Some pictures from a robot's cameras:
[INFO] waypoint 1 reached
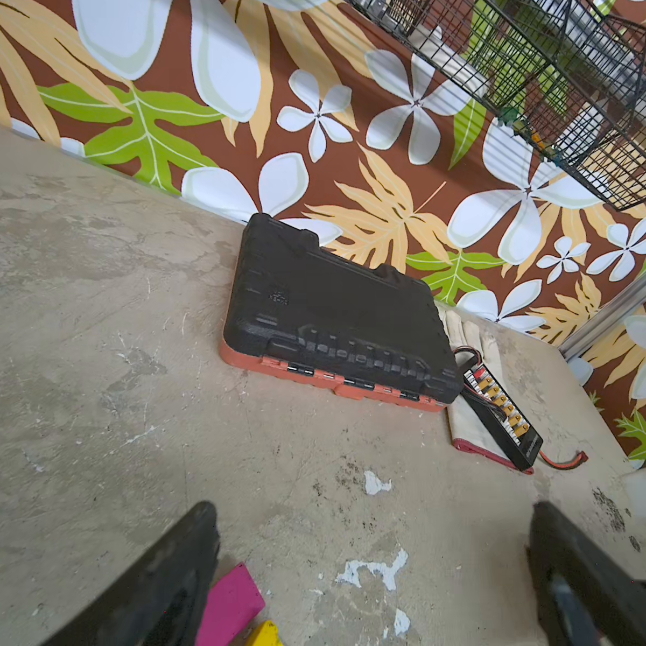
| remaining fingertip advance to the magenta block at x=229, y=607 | 6.1 centimeters |
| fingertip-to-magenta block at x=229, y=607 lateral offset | left by 8.5 centimeters |
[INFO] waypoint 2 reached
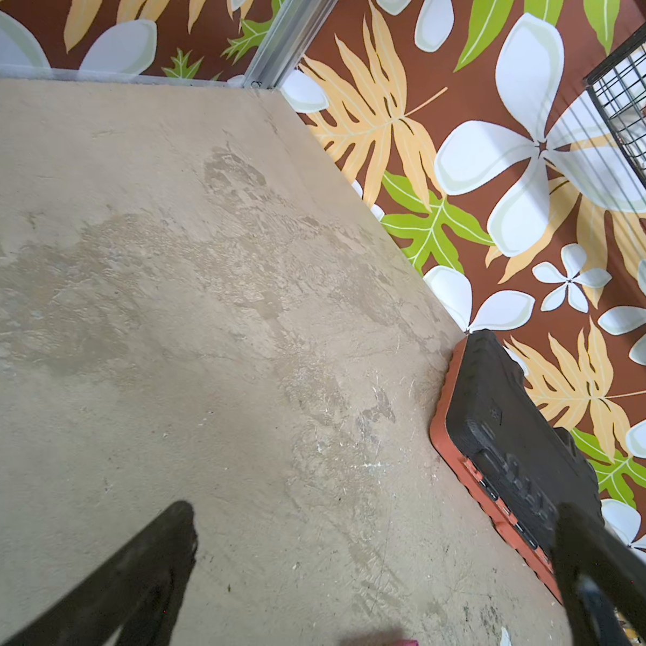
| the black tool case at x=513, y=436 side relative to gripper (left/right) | right |
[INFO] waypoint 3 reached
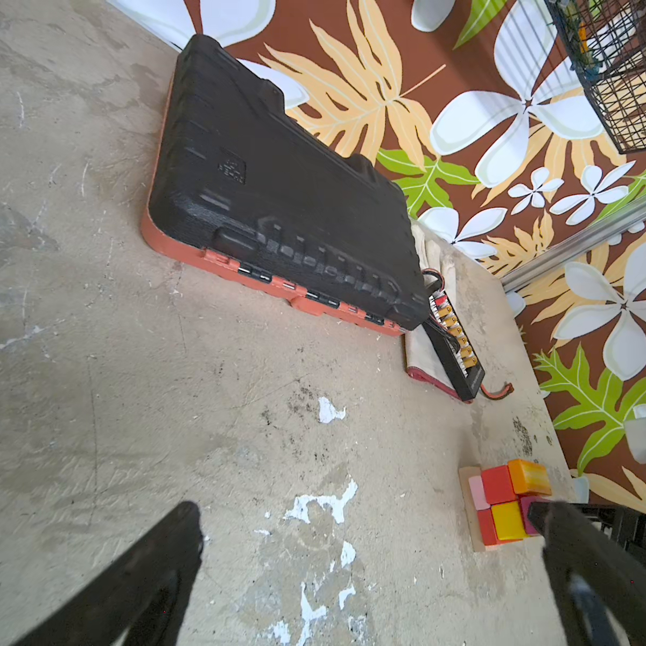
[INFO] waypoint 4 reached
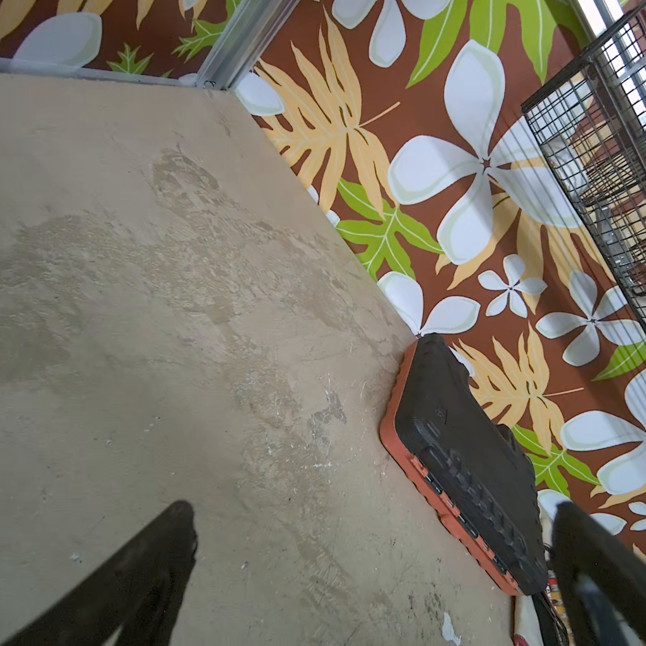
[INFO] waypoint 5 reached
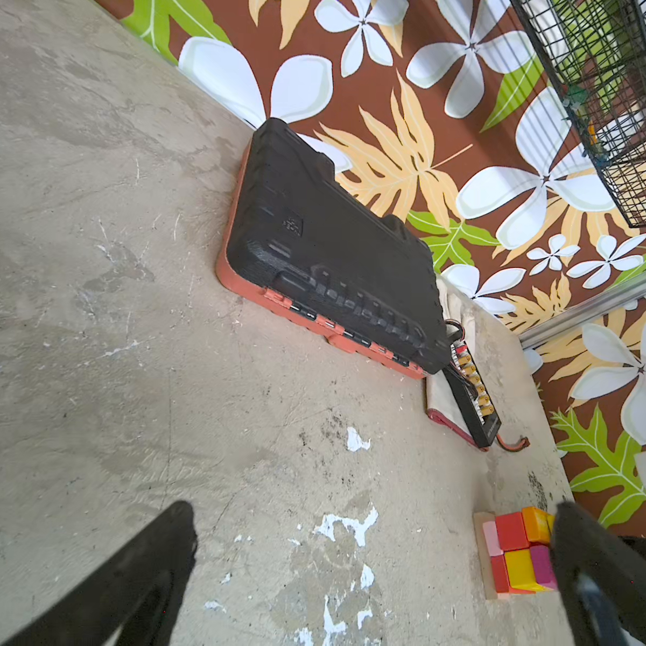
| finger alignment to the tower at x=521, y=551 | right by 14.9 centimeters, then down by 26.6 centimeters |
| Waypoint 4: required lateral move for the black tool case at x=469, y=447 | right |
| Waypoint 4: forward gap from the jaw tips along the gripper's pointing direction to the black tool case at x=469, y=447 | 25.2 centimeters |
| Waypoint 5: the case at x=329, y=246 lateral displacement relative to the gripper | left by 3.7 centimeters |
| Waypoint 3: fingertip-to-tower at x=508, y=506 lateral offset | right by 13.3 centimeters |
